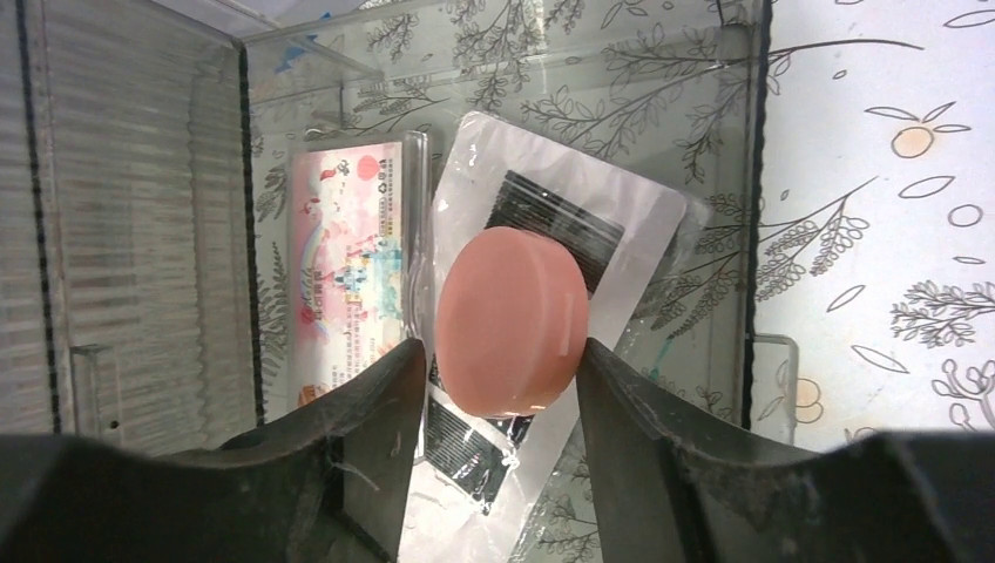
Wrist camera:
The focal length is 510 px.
Which is the farther of the coral-pink disc at (510, 316) and the pink-shade palette at (351, 211) from the gripper's fingertips?
a) the coral-pink disc b) the pink-shade palette
Answer: b
Given that the white palette at (641, 223) won't move, must the pink-shade palette at (351, 211) go left or right to reach it?
a) right b) left
Answer: a
Looking at the frame, which way is the white palette at (641, 223) from the coral-pink disc at (510, 316), up or down?
a) down b) up
Answer: b
